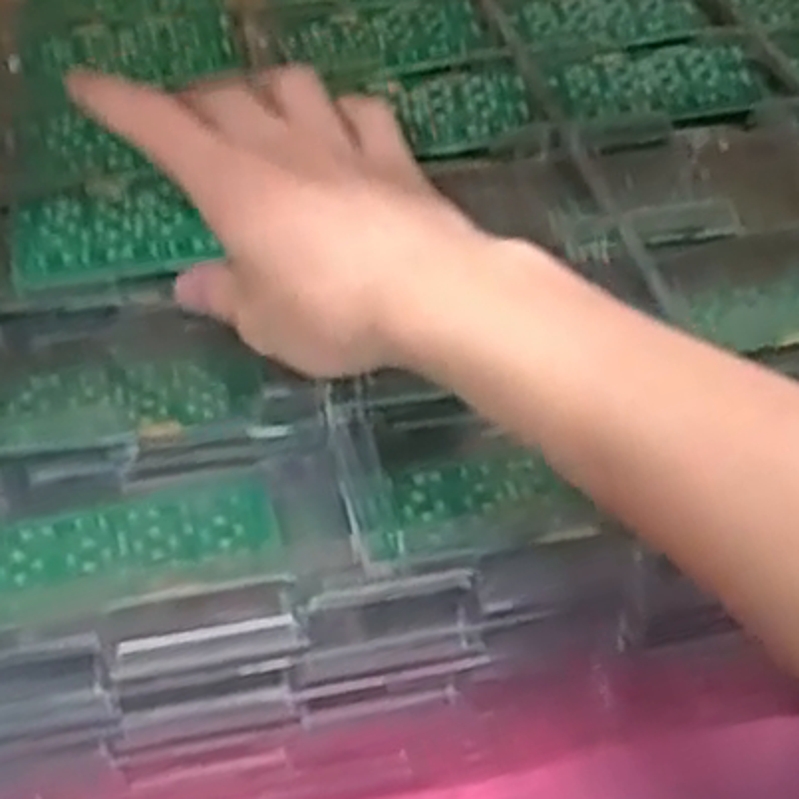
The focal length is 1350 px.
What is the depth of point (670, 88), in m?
0.609
